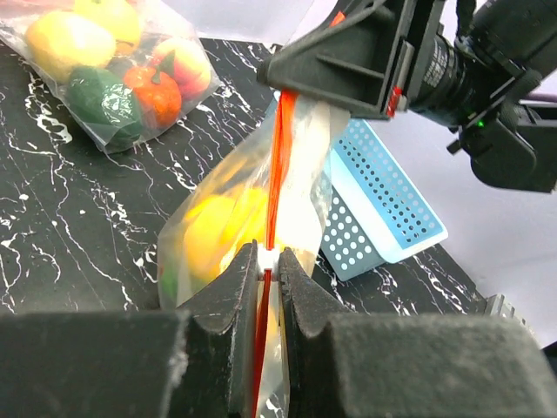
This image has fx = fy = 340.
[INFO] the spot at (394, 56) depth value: 8.7 in
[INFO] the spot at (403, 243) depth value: 23.1 in
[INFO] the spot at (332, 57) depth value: 8.3 in
